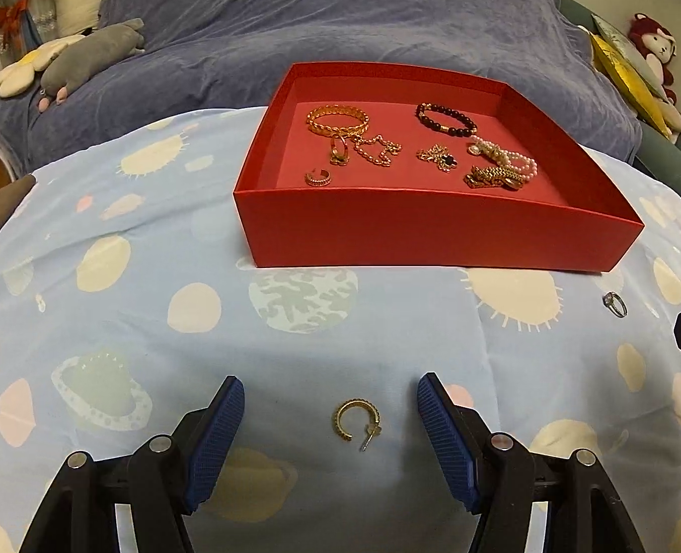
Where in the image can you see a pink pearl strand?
[506, 158]

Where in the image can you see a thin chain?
[376,151]

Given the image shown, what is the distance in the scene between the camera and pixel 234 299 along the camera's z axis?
5.70 inches

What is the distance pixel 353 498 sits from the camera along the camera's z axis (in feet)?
0.304

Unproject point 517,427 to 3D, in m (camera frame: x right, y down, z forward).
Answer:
(0.078, 0.064, 0.108)

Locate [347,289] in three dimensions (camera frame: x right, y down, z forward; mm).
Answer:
(3, 6, 150)

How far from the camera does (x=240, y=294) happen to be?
0.147 metres

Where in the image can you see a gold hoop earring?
(355, 422)

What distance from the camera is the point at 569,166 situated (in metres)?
0.197

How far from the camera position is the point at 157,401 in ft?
0.362

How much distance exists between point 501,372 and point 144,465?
0.464 feet

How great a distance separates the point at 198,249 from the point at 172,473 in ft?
0.427

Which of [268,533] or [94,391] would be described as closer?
[268,533]

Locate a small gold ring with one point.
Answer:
[318,177]

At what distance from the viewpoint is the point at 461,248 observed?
14.9 centimetres

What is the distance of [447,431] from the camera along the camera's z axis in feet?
0.269

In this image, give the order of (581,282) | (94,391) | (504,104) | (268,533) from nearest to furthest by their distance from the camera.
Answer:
(268,533) → (94,391) → (581,282) → (504,104)

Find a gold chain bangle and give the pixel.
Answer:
(337, 120)

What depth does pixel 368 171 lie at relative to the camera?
0.216 m

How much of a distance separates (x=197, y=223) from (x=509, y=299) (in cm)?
18.7

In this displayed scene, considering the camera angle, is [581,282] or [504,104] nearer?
[581,282]

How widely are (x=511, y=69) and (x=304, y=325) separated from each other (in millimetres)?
899

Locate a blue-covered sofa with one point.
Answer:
[330,25]
